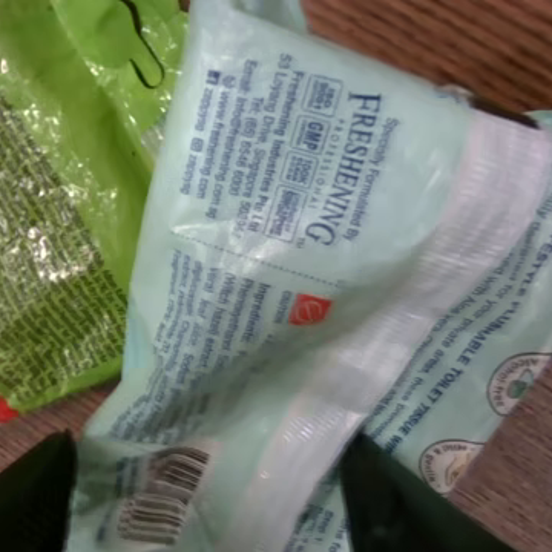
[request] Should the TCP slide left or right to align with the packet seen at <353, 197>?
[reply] Right
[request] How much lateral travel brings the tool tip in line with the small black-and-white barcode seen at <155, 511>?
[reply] Left by 10 millimetres
